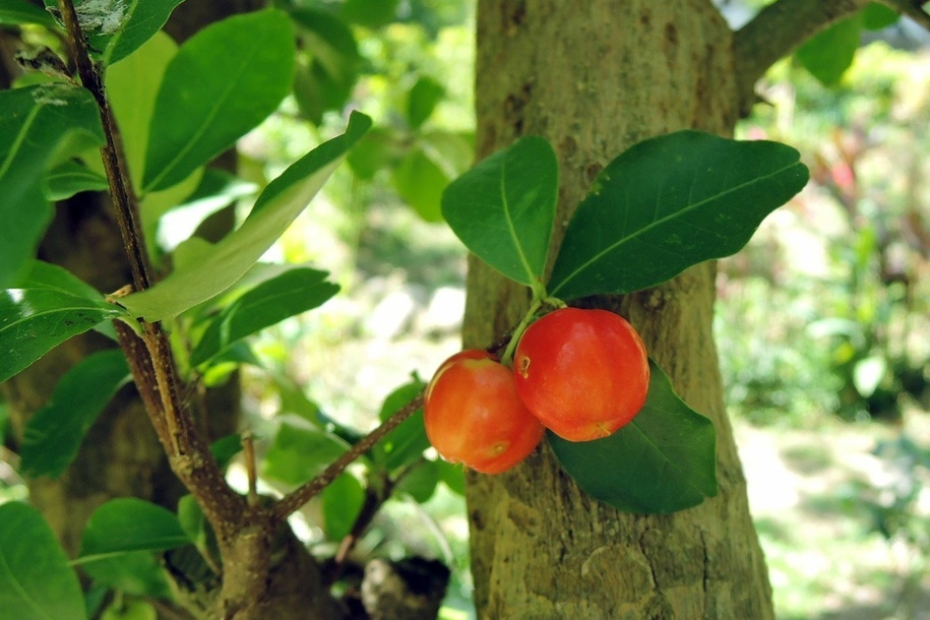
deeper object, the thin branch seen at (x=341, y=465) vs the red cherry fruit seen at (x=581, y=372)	The thin branch
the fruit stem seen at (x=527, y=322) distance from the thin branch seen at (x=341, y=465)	1.7 inches
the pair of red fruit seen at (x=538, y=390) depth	7.8 inches
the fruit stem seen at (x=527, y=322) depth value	8.2 inches
